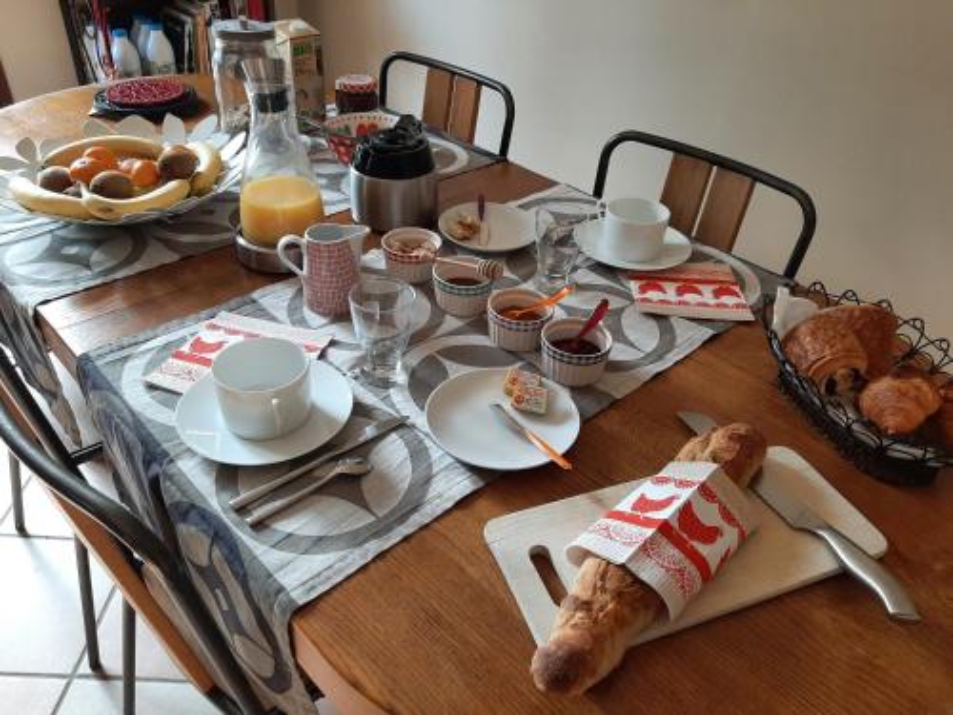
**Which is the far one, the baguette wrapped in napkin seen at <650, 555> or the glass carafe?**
The glass carafe.

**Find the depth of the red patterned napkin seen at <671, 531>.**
945 millimetres.

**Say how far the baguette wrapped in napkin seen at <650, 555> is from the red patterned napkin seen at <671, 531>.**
36 millimetres.

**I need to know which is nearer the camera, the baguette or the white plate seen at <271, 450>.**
The baguette.

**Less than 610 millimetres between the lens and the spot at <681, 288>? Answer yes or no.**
No.

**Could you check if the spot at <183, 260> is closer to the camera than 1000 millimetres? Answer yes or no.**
No.

